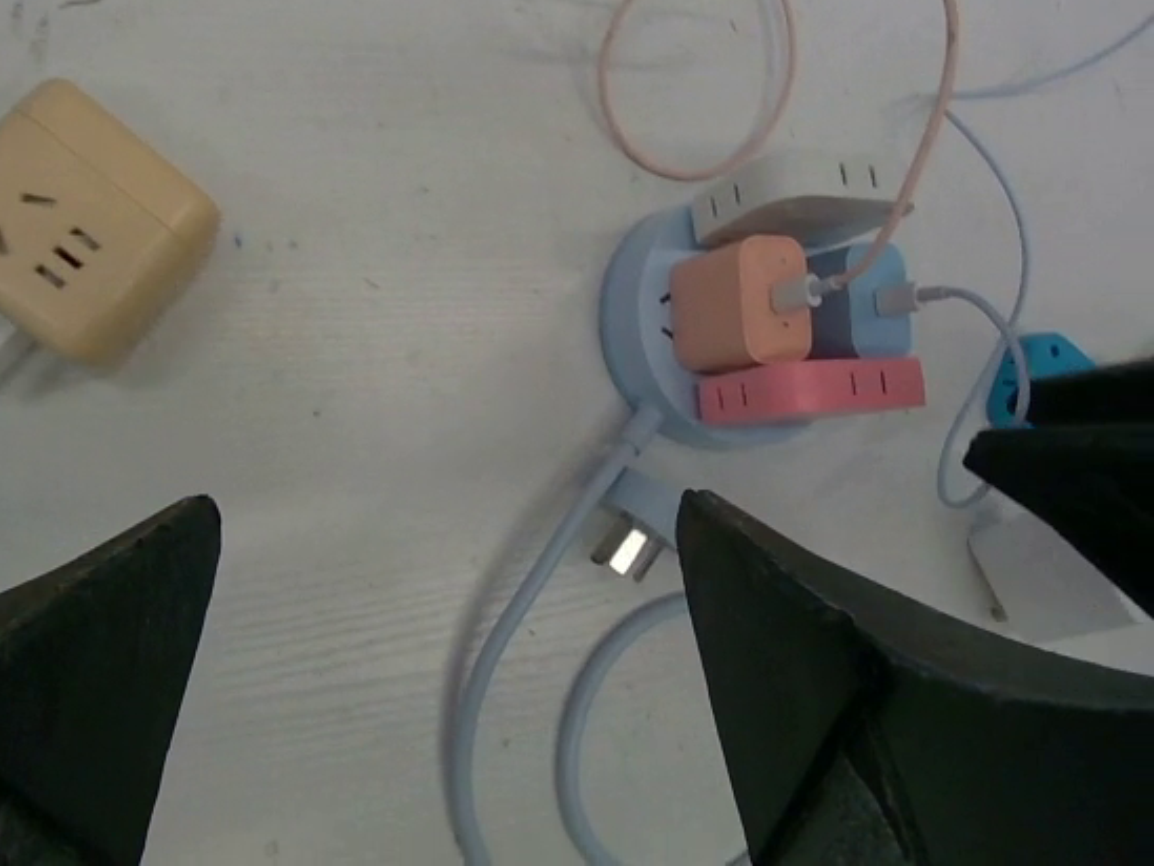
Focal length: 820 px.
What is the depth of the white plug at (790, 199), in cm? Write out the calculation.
Actual size ≈ 6.4 cm
Opposite edges: (696, 199), (894, 199)
Size in the image = 894 - 696 = 198 px
Distance from the camera = focal length · actual size / size in the image = 820 · 6.4 / 198 = 26.5 cm
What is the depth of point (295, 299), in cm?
28.1
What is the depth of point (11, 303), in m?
0.201
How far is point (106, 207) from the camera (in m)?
0.208
